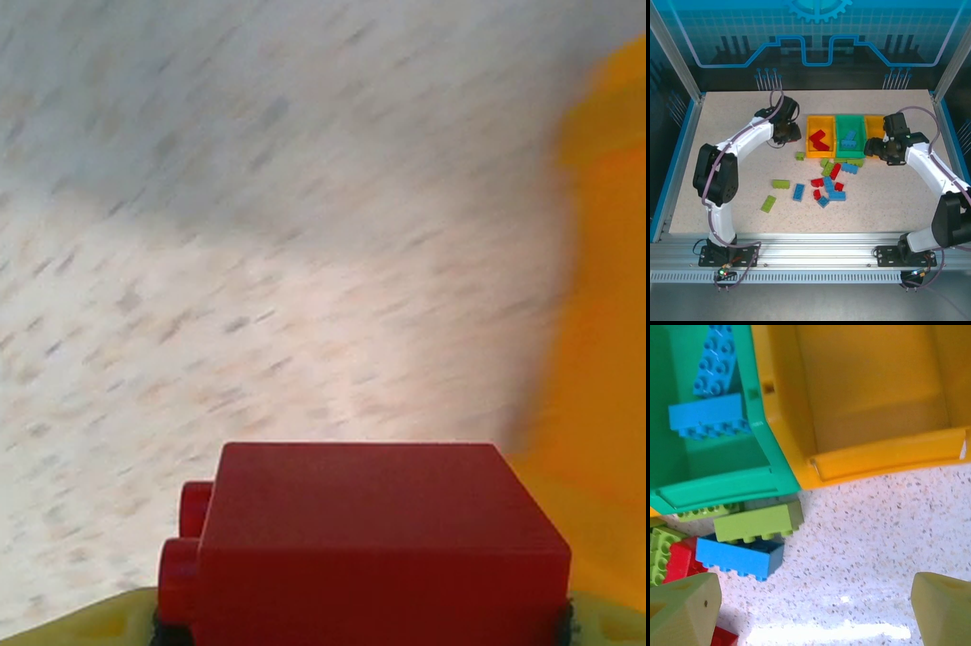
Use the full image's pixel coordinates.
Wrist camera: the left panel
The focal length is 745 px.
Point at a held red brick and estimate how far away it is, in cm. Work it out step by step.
Pixel: (368, 641)
Endpoints: (155, 631), (566, 631)
Apparent size = 566 − 155 = 411 px
Actual size ≈ 4.4 cm
Depth = focal length × actual size / apparent size = 745 × 4.4 / 411 = 8.0 cm
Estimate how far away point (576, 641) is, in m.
0.076
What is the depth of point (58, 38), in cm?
16.8
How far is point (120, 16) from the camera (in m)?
0.170
